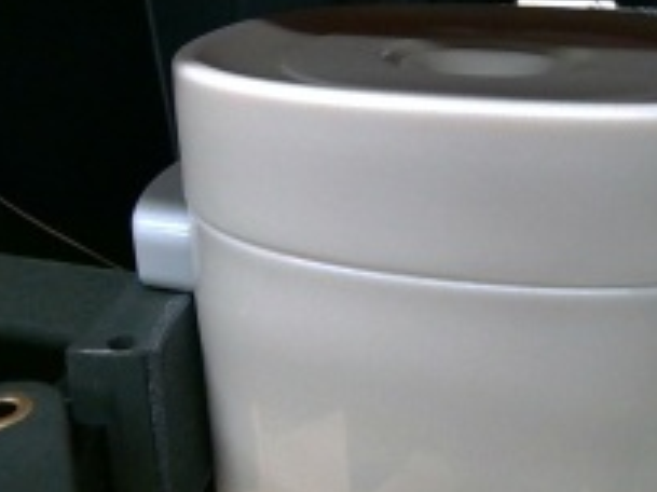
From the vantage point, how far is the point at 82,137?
4.580 ft

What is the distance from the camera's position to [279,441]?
0.240 feet

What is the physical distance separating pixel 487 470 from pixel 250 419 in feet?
0.08

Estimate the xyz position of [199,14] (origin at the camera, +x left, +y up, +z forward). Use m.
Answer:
(0.249, 0.453, 1.384)

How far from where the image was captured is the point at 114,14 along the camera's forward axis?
1289 mm

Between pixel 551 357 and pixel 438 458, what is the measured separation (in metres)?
0.01

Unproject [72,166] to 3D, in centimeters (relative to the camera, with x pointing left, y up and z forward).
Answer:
(49.5, 15.7, 142.3)

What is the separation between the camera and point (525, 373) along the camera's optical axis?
61mm

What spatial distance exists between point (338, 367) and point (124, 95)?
4.514 ft

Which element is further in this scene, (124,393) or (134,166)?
(134,166)

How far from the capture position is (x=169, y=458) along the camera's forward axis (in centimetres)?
7.8

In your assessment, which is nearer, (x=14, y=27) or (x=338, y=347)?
(x=338, y=347)

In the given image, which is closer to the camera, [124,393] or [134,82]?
[124,393]

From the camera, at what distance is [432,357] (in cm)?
6.3

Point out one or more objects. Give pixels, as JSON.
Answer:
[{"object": "white lidded canister", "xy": [474, 315]}]

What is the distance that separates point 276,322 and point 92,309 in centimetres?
22.5

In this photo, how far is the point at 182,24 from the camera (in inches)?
53.28

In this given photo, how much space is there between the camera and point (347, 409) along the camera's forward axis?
0.07 metres
